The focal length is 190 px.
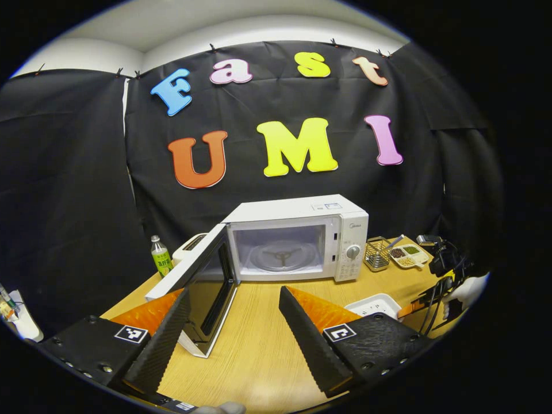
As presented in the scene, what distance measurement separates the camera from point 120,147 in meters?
0.633

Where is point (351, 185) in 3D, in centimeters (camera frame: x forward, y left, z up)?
(80.8, -35.6, 11.2)

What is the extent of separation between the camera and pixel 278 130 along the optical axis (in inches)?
30.77

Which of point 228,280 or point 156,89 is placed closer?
point 228,280

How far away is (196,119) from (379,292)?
3.487 feet

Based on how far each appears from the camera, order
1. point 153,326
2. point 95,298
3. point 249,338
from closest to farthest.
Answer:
point 153,326 → point 249,338 → point 95,298

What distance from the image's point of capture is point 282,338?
1.016 feet

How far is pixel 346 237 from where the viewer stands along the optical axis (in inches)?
17.50

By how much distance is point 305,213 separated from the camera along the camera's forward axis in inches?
19.53

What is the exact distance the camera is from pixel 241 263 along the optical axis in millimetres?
562

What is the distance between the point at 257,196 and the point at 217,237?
1.467ft

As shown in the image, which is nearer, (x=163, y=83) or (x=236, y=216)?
(x=236, y=216)

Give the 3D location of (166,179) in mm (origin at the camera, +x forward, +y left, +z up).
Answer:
(761, 520, 158)

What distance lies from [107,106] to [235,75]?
2.332 feet

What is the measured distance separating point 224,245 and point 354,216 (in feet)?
1.150

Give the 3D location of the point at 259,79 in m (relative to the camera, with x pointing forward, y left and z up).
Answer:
(0.716, 0.038, 0.727)

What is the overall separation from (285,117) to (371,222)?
0.704 m

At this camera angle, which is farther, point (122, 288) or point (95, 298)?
point (122, 288)

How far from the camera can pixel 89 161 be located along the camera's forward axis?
1.578ft

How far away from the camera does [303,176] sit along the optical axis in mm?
825

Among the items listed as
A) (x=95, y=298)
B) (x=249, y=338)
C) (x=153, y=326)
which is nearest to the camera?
(x=153, y=326)

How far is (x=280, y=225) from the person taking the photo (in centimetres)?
46.8

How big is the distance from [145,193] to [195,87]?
695mm
